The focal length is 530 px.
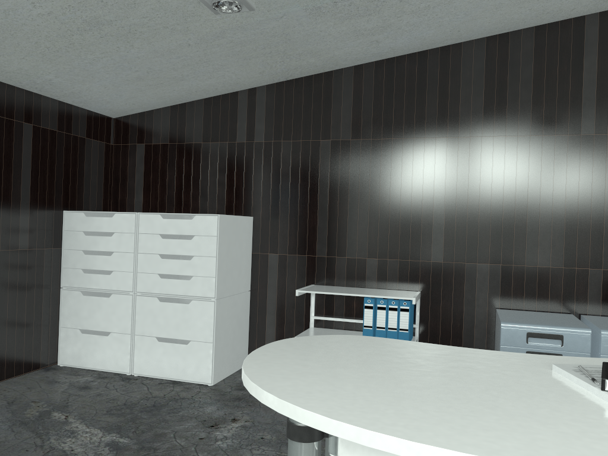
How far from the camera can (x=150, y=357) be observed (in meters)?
3.72

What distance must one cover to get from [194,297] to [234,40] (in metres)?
1.70

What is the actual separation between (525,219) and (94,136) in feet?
11.0

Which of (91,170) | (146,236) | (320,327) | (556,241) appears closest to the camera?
(556,241)

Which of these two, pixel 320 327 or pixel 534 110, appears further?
pixel 320 327

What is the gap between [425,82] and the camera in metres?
3.77

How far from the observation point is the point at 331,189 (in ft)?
12.9

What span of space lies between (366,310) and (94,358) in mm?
2027

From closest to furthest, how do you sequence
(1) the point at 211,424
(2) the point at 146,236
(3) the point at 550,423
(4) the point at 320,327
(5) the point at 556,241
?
(3) the point at 550,423, (1) the point at 211,424, (5) the point at 556,241, (2) the point at 146,236, (4) the point at 320,327

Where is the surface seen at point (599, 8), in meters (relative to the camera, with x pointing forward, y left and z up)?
(3.40, -1.91, 1.42)

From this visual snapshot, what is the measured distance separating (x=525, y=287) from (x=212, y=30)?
2589mm

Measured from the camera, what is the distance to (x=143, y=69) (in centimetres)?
354

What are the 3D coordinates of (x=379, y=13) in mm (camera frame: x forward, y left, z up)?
(3116, -445, 1267)

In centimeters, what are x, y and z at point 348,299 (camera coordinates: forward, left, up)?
(390, -33, -53)

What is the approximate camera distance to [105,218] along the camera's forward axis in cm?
382

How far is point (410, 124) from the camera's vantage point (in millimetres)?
3786

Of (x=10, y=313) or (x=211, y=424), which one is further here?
(x=10, y=313)

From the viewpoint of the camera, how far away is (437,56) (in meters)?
3.76

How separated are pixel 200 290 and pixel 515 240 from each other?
2.16 metres

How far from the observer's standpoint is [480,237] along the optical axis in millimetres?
3621

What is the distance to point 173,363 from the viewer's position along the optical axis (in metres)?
3.67

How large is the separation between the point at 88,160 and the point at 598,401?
158 inches
